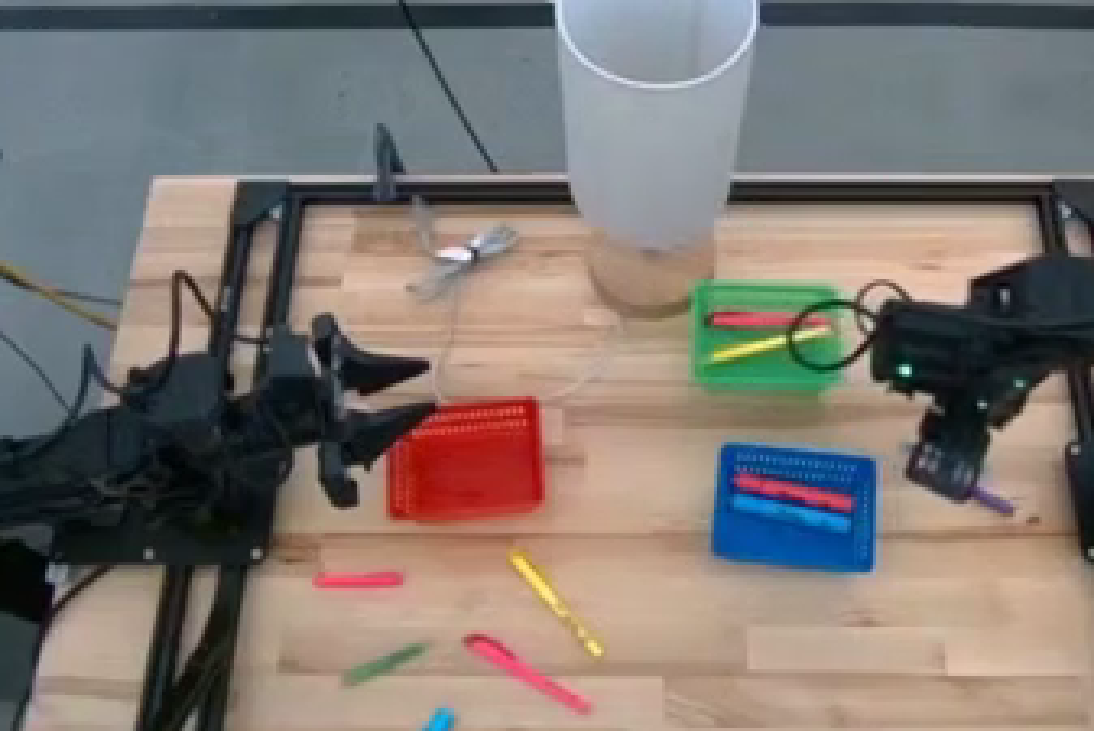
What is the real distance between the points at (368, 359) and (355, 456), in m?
0.094
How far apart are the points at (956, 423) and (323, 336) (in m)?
0.549
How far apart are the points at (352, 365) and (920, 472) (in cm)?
49.4
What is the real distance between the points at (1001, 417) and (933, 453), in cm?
6.5
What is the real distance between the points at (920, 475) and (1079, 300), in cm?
21.1
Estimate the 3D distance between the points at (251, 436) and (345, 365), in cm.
10.0
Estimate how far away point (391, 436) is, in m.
0.889
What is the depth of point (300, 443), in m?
0.880
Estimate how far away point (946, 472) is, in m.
0.831
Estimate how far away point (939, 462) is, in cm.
83.4
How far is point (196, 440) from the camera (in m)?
0.824
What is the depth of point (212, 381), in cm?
79.9
